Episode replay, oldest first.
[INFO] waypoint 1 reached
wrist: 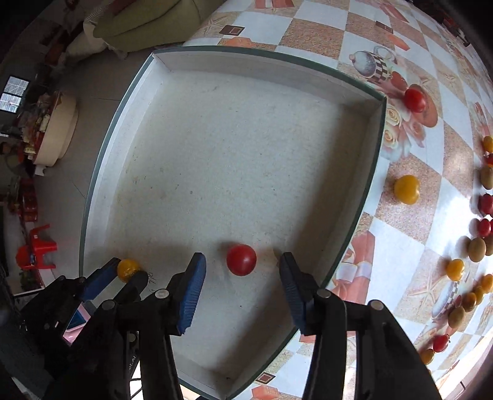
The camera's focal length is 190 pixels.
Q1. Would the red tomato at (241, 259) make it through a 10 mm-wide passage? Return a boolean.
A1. false

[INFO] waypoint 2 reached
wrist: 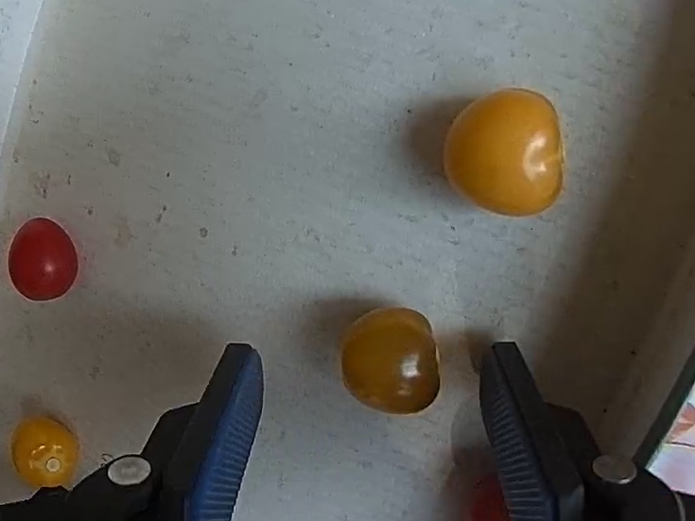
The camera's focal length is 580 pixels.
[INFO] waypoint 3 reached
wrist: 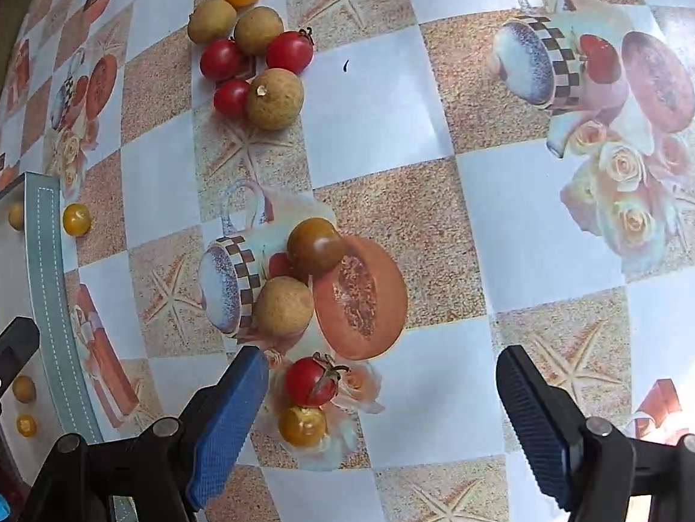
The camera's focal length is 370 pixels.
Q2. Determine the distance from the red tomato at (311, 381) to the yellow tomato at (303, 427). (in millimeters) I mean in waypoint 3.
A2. Straight line: 23 mm.

